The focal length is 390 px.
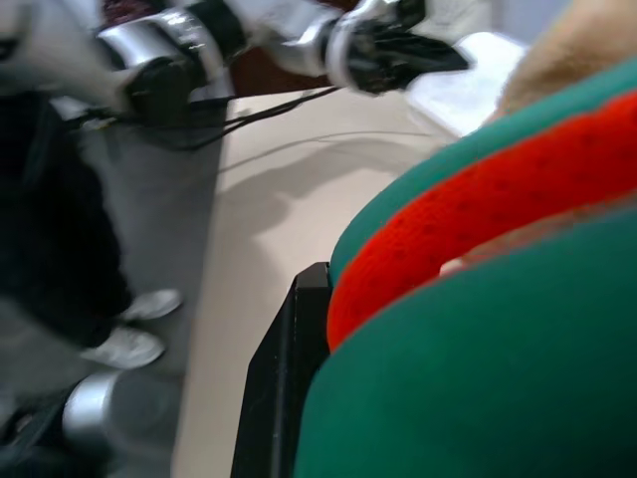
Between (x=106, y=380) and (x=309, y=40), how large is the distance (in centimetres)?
34.2

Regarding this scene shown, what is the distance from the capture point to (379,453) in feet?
0.180

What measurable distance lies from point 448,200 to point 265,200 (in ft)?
0.998

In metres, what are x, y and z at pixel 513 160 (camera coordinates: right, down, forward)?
(0.031, -0.012, 0.061)

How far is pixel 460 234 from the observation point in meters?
0.063

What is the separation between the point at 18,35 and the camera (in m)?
0.259

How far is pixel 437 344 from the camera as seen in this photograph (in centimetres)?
5.5

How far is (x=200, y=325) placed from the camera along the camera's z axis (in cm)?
27.2

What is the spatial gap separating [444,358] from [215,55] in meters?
0.358

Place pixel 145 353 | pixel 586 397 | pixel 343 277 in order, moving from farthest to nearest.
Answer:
pixel 145 353
pixel 343 277
pixel 586 397

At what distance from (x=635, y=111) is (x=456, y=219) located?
27mm

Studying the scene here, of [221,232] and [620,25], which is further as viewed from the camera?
[221,232]

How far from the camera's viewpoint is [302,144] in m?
0.437

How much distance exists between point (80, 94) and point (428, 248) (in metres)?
0.327

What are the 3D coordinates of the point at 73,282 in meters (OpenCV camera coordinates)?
(-0.537, 0.099, 0.869)

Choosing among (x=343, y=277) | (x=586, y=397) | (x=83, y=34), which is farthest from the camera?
(x=83, y=34)

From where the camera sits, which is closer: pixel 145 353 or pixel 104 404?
pixel 104 404

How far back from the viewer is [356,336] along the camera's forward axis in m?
0.064

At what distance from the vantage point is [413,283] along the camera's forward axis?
6.6 cm

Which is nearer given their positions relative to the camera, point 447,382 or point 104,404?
point 447,382

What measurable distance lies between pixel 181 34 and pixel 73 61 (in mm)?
88

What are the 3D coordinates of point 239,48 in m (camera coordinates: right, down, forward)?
(-0.069, -0.178, 0.365)

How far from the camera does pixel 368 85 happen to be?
321mm
